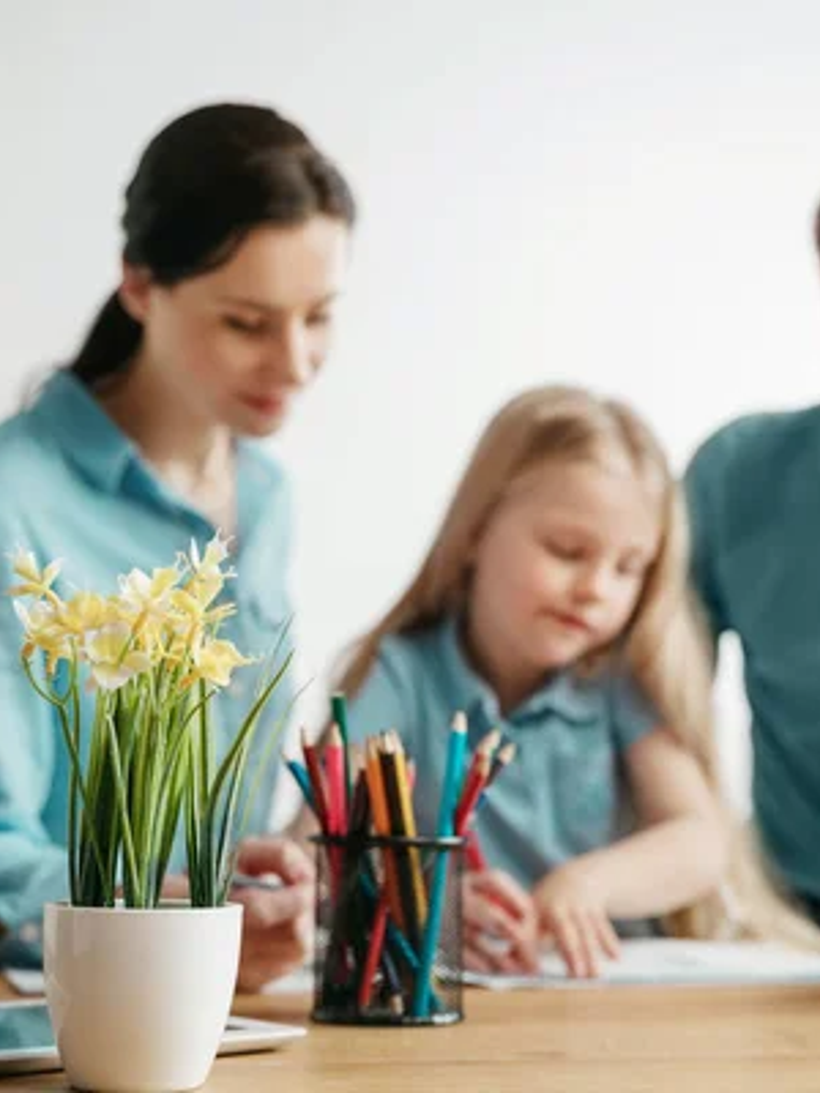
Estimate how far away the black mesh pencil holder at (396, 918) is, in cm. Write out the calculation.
Endpoints: (390, 837), (390, 1026)
Actual span ≈ 10.3 cm
Span in the image = 1026 - 837 = 189 px
Focal length ≈ 1980 px
Depth = focal length × actual span / span in the image = 1980 × 10.3 / 189 = 107.9 cm
